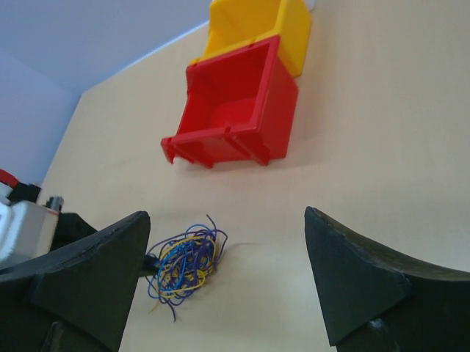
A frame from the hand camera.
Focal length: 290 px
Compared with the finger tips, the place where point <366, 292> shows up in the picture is lower.
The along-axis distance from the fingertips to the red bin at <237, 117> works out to 0.247 m.
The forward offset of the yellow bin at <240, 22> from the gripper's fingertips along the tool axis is 0.382 m.
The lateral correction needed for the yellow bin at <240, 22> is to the right.
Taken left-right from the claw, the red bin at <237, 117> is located 0.008 m to the right.
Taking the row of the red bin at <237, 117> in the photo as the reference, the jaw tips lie below it.
